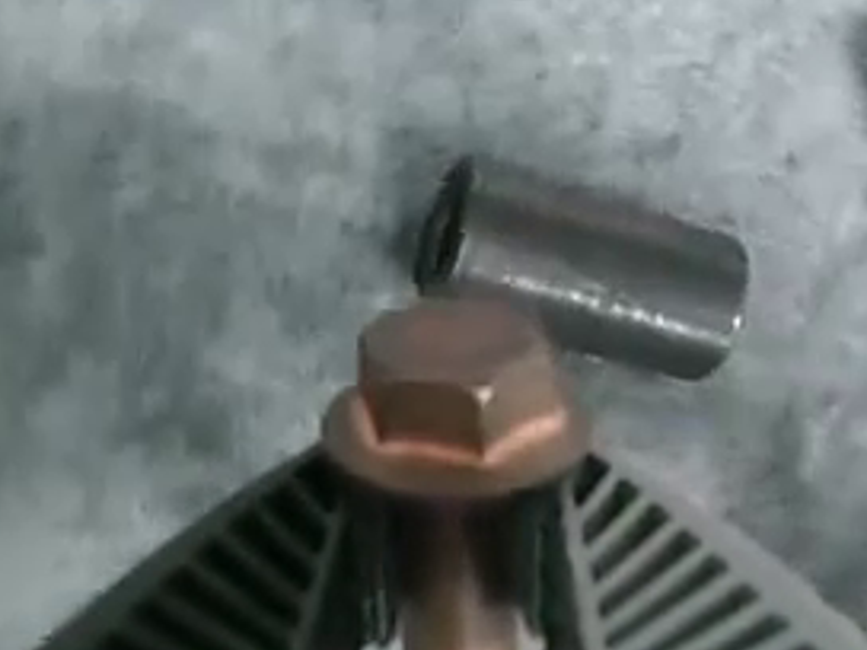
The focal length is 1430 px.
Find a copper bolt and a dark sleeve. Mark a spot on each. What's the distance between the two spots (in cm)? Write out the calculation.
Copper bolt: at (457, 425), depth ≈ 10.6 cm
Dark sleeve: at (591, 266), depth ≈ 15.9 cm
Offset in the image plane ≈ 1.7 cm
Depth offset = 15.9 - 10.6 = 5.3 cm
Distance = √(offset in the image plane² + depth offset²) = √(1.7² + 5.3²) = 5.6 cm
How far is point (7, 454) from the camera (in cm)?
14.7
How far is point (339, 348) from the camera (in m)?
0.16
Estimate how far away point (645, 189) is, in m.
0.18
